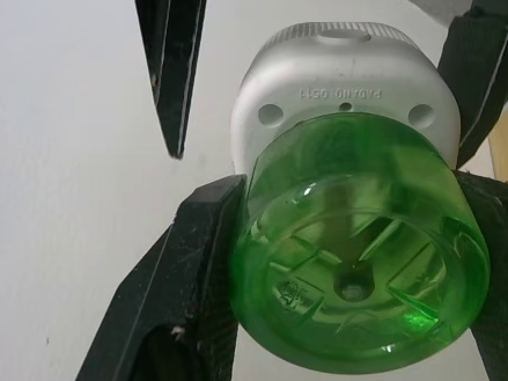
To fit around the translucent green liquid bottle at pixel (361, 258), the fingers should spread 4 cm.
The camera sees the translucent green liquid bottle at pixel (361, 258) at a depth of 7 cm.
